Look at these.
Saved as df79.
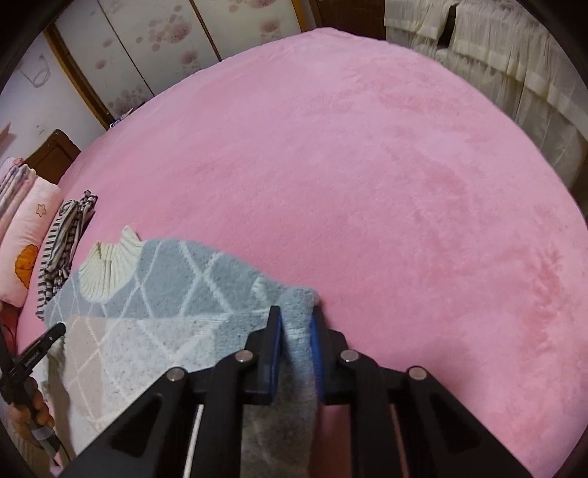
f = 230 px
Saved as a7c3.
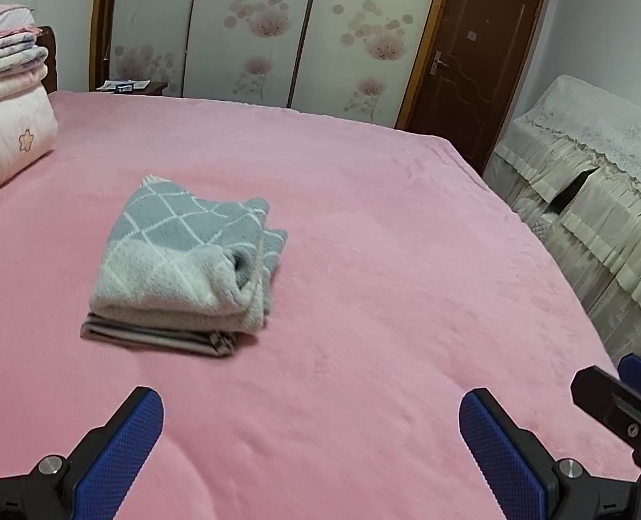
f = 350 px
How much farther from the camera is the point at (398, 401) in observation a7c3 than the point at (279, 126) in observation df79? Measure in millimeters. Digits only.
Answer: 174
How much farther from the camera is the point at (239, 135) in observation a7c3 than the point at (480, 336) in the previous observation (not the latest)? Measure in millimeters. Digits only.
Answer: 1021
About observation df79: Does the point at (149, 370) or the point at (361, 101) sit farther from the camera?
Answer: point at (361, 101)
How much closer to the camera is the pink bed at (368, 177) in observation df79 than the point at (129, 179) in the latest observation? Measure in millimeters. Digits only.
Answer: 581
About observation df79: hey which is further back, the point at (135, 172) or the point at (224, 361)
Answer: point at (135, 172)
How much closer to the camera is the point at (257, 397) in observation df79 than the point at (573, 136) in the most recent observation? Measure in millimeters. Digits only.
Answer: 1269
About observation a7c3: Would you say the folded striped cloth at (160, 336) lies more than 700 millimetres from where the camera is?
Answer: No
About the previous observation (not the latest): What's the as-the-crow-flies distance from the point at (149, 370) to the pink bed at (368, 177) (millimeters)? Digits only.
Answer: 223
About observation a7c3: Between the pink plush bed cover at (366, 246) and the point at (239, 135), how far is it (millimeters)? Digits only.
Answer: 682
